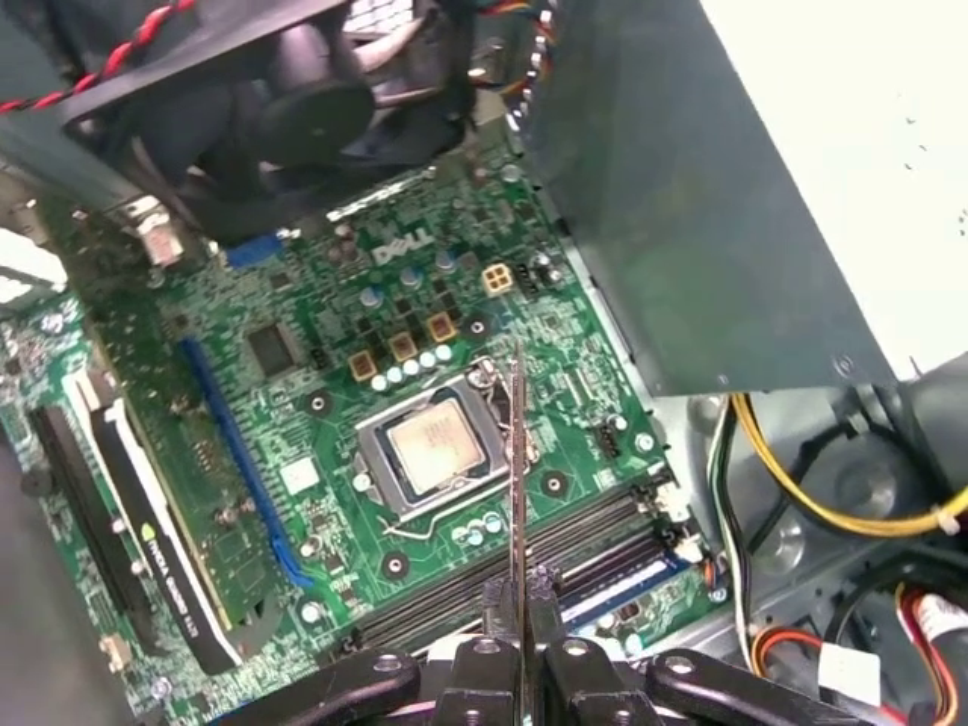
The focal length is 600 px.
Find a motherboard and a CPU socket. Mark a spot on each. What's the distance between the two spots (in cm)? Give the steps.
Motherboard: pixel (257, 430), depth ≈ 25.2 cm
CPU socket: pixel (431, 449), depth ≈ 25.0 cm
Offset across the image ≈ 7.4 cm
Depth offset = 25.2 - 25.0 = 0.2 cm
Distance = sqrt(offset across the image^2 + depth offset^2) = sqrt(7.4^2 + 0.2^2) = 7.4 cm
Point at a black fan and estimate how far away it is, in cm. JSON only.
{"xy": [260, 114], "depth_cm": 15.0}
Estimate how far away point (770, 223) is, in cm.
13.8
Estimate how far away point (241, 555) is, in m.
0.205
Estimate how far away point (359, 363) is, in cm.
25.0
